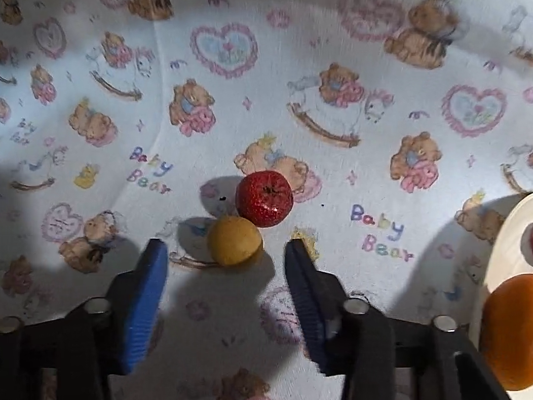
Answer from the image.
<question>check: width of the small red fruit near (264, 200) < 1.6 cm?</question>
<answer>no</answer>
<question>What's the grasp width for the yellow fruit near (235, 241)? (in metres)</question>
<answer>0.023 m</answer>
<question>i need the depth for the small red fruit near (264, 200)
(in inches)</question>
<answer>5.3 in</answer>
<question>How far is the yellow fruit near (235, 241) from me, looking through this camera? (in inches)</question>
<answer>4.9 in</answer>
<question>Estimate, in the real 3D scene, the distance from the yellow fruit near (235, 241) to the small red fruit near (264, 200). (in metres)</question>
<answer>0.023 m</answer>
